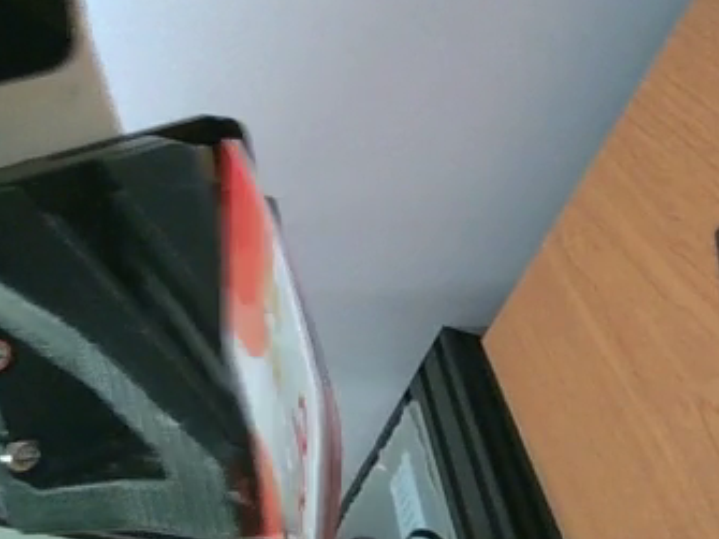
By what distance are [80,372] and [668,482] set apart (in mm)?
355

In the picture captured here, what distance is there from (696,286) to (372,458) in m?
0.400

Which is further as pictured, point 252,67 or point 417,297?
point 417,297

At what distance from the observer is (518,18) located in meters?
0.566

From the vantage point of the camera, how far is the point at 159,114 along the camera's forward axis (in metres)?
0.573

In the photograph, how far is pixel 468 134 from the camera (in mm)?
610

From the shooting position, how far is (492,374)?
2.065 feet

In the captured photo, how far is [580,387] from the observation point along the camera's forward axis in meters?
0.496

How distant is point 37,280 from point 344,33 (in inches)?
18.08

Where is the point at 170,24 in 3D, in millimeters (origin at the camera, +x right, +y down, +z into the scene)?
(-122, -158, 538)

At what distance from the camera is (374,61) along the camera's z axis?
0.571 meters

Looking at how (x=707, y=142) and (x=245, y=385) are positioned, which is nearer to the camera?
(x=245, y=385)

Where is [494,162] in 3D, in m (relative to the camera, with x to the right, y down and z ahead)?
(0.098, -0.078, 0.625)

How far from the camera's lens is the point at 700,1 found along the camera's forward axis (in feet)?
1.601

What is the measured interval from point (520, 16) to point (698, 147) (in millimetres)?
166

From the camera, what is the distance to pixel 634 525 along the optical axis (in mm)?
424

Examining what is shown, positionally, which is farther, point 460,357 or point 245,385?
point 460,357

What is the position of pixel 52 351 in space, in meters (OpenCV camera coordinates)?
(-0.048, 0.013, 0.128)

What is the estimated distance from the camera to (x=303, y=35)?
21.85 inches

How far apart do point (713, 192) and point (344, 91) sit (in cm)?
25.2

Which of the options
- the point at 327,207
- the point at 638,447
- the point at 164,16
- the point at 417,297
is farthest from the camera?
the point at 417,297

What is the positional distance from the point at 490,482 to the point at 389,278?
0.613 feet

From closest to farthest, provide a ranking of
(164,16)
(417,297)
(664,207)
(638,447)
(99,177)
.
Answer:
(99,177)
(638,447)
(664,207)
(164,16)
(417,297)
